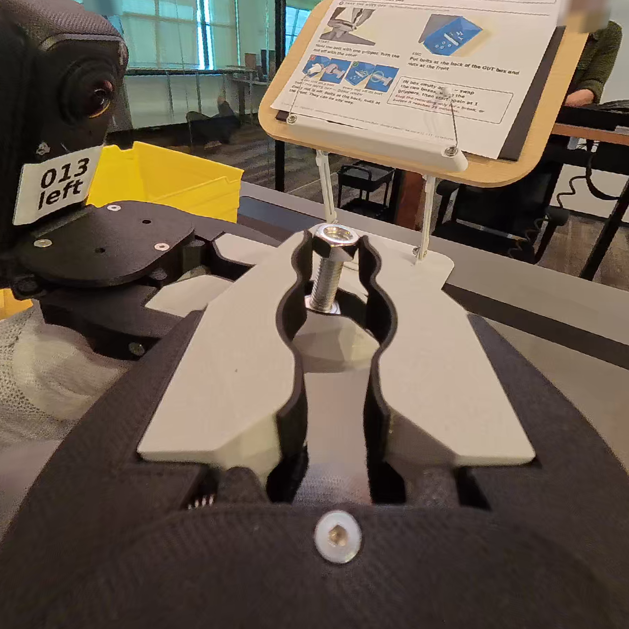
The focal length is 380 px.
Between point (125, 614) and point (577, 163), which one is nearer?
point (125, 614)

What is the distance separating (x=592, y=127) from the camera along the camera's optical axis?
1244 millimetres

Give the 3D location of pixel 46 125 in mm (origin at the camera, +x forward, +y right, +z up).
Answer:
(128, -90, 65)

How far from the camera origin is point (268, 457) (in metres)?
0.074

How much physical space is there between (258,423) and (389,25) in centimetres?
52.6

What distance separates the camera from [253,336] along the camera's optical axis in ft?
0.291

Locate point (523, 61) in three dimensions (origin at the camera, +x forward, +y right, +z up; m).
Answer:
(0.356, 0.219, 0.266)

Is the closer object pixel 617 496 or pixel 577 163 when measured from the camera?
pixel 617 496

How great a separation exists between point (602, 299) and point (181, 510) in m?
0.576

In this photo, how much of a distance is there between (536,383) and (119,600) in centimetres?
7.5

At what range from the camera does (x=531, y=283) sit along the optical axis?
0.502m

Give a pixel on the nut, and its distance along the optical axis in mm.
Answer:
(323, 308), 158 mm

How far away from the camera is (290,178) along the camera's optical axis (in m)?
4.091

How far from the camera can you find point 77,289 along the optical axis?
14.7 cm

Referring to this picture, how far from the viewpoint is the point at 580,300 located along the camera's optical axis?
472mm

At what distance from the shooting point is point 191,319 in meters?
0.094

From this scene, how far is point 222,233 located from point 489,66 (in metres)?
0.369

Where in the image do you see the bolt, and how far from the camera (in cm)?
[327, 276], 14.7 cm
